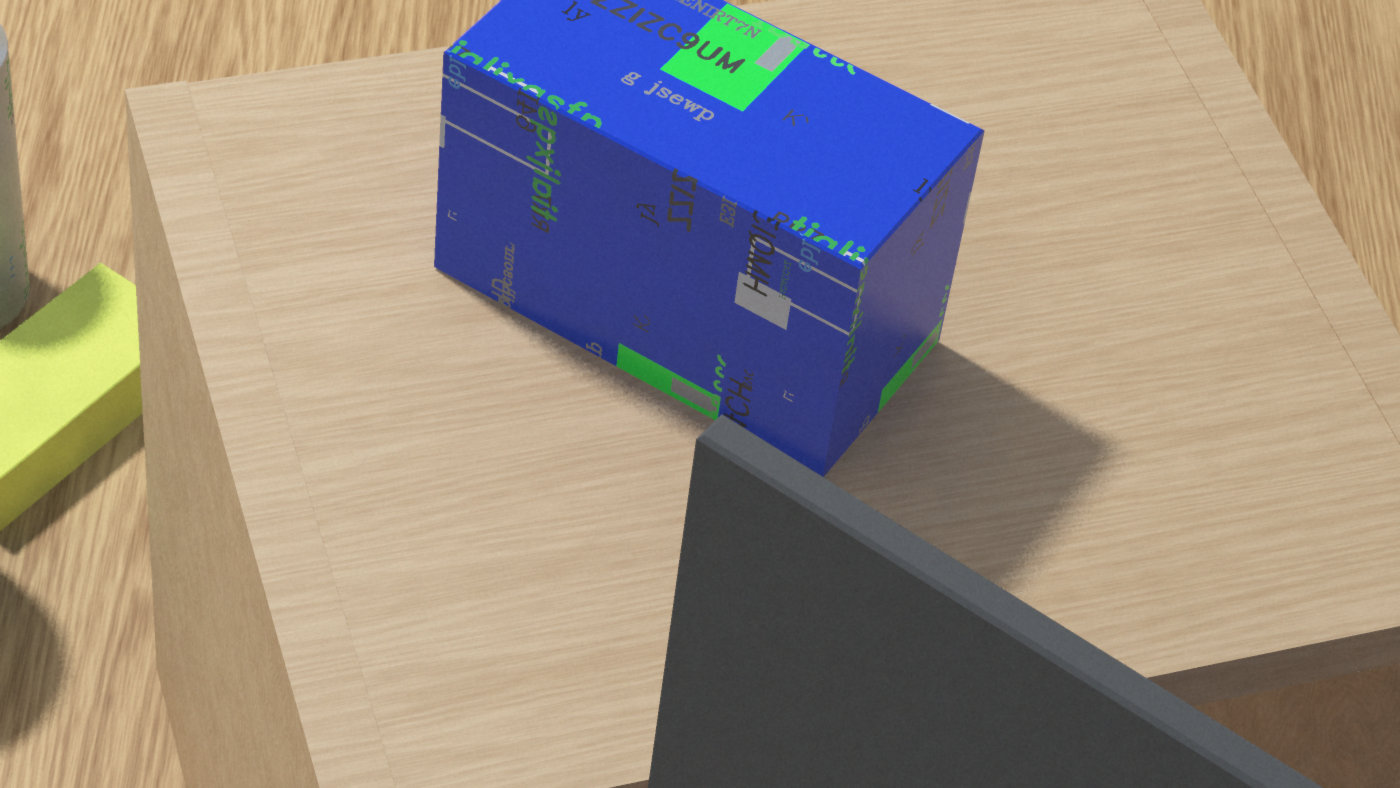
Depth to the box near (704, 206), please.
824 millimeters

is the spot at pixel (177, 732) nearer to camera compared to the spot at pixel (158, 298)
Write 1 for yes and 0 for no.
0

Tell me the distance between the box near (704, 206) and the spot at pixel (158, 298).
201 millimeters

How far from the camera would you say the spot at pixel (1269, 363) is?
910 millimeters

The spot at pixel (1304, 615) further away than the spot at pixel (86, 325)? Write 1 for yes and 0 for no.
0

Let me know the depth of the spot at pixel (746, 0).
1411 millimeters

How far off is the spot at pixel (193, 624) from whoever took this picture?
1004 millimeters

what is distance between the spot at pixel (1269, 363) and the spot at pixel (746, 0)
545 millimeters

